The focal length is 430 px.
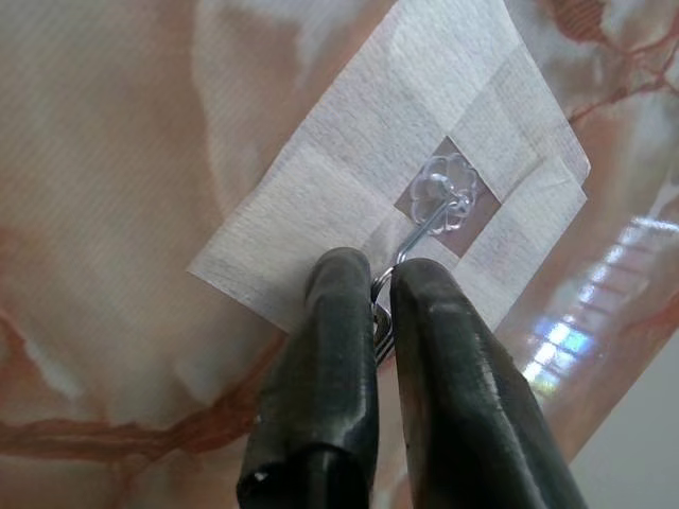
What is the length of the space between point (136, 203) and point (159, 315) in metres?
0.027

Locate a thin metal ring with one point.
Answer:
(380, 309)

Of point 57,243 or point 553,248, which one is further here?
point 553,248

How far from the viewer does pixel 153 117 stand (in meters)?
0.084

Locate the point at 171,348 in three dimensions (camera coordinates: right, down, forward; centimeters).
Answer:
(-4.0, 2.5, 10.3)

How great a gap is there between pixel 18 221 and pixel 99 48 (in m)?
0.036

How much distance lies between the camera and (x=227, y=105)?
0.292 feet

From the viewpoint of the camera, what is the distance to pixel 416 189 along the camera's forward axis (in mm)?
115

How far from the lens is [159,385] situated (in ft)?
0.344

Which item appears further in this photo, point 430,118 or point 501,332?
point 501,332

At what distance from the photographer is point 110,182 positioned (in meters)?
0.085

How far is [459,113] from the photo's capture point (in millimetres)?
113

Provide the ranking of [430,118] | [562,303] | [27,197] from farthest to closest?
[562,303] > [430,118] > [27,197]

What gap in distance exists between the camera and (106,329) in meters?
0.095

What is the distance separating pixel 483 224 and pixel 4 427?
132mm

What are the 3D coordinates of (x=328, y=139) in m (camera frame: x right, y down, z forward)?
(-0.002, -0.025, 0.100)

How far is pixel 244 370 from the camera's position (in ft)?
0.372

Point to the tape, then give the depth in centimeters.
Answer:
[350,170], 10.5 centimeters

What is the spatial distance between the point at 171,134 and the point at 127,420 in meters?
0.071
